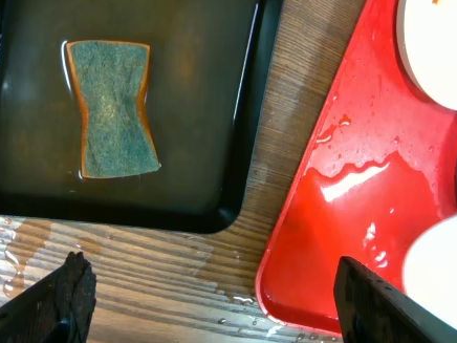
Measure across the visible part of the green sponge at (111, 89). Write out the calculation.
Physical span ≈ 9.0 cm
Opposite edges: (107, 41), (119, 176)
Span in pixels = √((119 - 107)² + (176 - 41)²) = 136 px
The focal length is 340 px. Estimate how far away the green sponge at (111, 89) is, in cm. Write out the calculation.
Distance = focal length × physical span / span in pixels = 340 × 9.0 / 136 = 22.5 cm
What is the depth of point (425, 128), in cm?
34.6
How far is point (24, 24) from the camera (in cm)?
22.5
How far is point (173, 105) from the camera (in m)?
0.263
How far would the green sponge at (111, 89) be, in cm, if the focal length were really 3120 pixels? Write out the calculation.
Distance = focal length × physical span / span in pixels = 3120 × 9.0 / 136 = 206.5 cm
